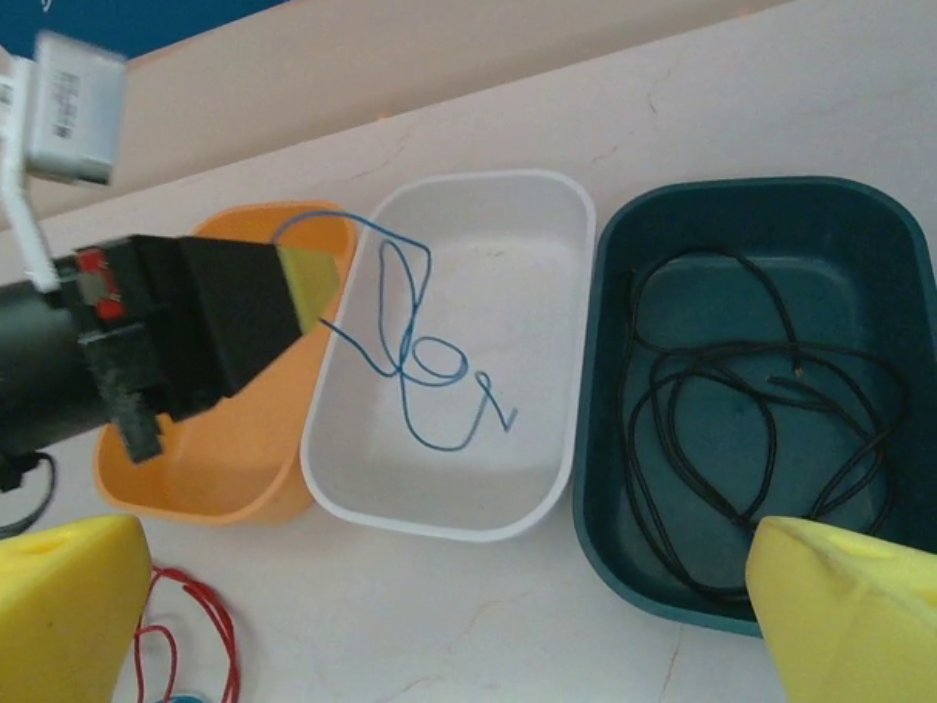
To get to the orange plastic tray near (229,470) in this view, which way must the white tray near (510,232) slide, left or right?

Left

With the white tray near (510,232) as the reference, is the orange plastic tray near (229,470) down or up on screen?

Down

